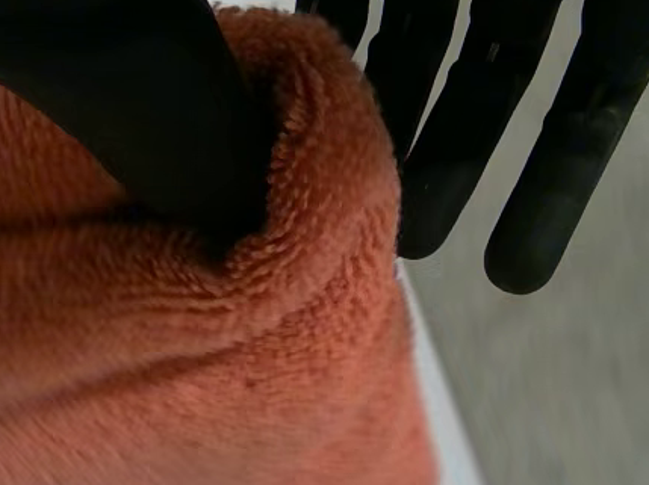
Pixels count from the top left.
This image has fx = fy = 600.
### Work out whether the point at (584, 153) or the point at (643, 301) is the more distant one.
The point at (643, 301)

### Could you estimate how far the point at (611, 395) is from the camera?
0.574 metres

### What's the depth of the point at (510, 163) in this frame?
0.675 metres

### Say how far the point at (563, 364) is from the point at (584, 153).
0.541 metres

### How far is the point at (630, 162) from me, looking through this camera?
0.614 metres

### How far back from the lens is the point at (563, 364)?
0.601 metres

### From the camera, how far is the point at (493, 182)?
0.679 metres

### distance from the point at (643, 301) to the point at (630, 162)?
0.146 metres

